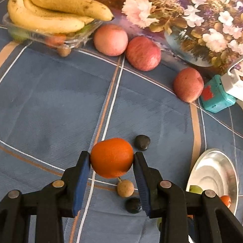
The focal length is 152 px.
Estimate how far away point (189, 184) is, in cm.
21.2
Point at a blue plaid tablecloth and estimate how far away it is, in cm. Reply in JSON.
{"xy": [21, 102], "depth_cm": 20.5}
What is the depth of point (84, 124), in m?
0.23
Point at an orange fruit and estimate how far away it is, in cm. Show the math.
Pixel: (111, 157)
Edge pixels: (91, 164), (133, 153)
Apparent span = √((133 - 91)² + (164 - 153)²) = 43 px
True span ≈ 3.3 cm
Distance from the camera = focal length · true span / apparent span = 152 · 3.3 / 43 = 11.7 cm
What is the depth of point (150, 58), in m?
0.29
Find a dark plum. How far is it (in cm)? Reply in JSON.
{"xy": [134, 205], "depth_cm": 18.6}
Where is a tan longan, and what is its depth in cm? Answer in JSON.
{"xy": [125, 187], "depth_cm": 19.1}
